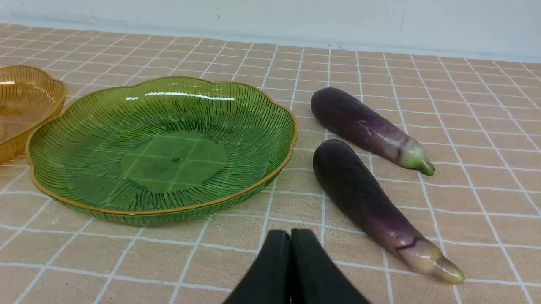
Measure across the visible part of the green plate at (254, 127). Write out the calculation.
Actual size ~ 23.5 cm
Edge pixels: (32, 178), (297, 124)
Size in the image = sqrt((297 - 32)**2 + (178 - 124)**2) = 270 px
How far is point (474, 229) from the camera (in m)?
0.333
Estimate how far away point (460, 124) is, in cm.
48.9
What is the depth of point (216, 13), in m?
0.722
